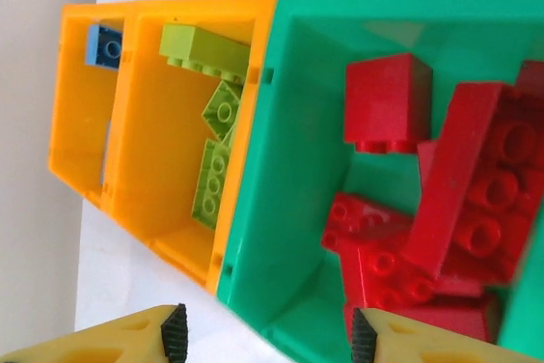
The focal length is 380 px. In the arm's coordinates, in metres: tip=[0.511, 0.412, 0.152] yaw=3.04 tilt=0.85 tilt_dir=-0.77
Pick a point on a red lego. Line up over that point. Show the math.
Red lego: at (387, 89)
Spot straight below the gripper: (413, 269)
Gap right in the picture ~ -0.011 m
Gap up in the picture ~ 0.079 m
Picture right, in the arm's axes = (cos(yaw), sin(yaw)) = (cos(3.04), sin(3.04)) = (-0.995, 0.101)
Picture up, in the arm's axes = (-sin(yaw), cos(yaw)) = (-0.101, -0.995)
Move = gap right * picture right + gap up * picture up = -0.011 * (-0.995, 0.101) + 0.079 * (-0.101, -0.995) = (0.003, -0.080) m
Goal = tip + move = (0.511, 0.412) + (0.003, -0.080) = (0.514, 0.332) m
Distance to move = sqrt(0.003**2 + (-0.080)**2) = 0.080 m
Lined up before the move (within 0.02 m)? 0.080 >= 0.02, so no
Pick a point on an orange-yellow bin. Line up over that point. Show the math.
Orange-yellow bin: at (143, 108)
Spot straight below the gripper: (413, 269)
Gap right in the picture ~ -0.163 m
Gap up in the picture ~ 0.087 m
Picture right, in the arm's axes = (cos(yaw), sin(yaw)) = (cos(3.04), sin(3.04)) = (-0.995, 0.101)
Picture up, in the arm's axes = (-sin(yaw), cos(yaw)) = (-0.101, -0.995)
Move = gap right * picture right + gap up * picture up = -0.163 * (-0.995, 0.101) + 0.087 * (-0.101, -0.995) = (0.153, -0.103) m
Goal = tip + move = (0.511, 0.412) + (0.153, -0.103) = (0.664, 0.309) m
Distance to move = sqrt(0.153**2 + (-0.103)**2) = 0.184 m
Lined up before the move (within 0.02 m)? 0.184 >= 0.02, so no
